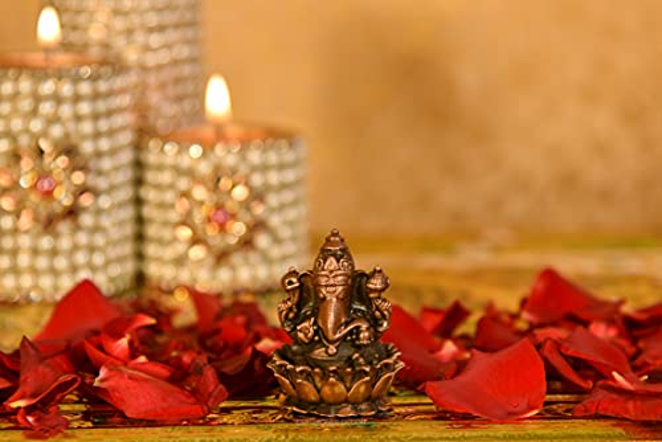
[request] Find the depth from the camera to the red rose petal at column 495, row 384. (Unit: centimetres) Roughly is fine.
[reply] Somewhere near 72 centimetres.
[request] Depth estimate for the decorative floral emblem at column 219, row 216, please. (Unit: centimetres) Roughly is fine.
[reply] Around 90 centimetres.
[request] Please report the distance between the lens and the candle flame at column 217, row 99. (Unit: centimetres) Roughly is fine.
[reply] Approximately 92 centimetres.
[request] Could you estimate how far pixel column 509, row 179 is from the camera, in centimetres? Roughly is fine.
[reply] About 115 centimetres from the camera.
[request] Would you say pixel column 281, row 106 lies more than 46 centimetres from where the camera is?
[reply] yes
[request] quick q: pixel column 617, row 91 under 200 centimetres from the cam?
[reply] yes
